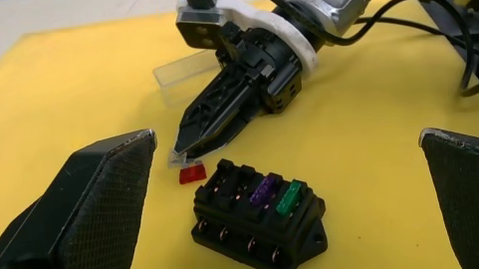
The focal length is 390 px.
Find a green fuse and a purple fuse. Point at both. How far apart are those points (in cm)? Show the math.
Green fuse: pixel (290, 198), depth ≈ 19.6 cm
Purple fuse: pixel (262, 191), depth ≈ 20.6 cm
Offset across the image ≈ 1.4 cm
Depth offset = 20.6 − 19.6 = 1.0 cm
Total distance = √(offset across the image² + depth offset²) = √(1.4² + 1.0²) = 1.7 cm
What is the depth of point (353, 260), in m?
0.202
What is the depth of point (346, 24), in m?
0.296
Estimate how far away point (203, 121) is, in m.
0.271
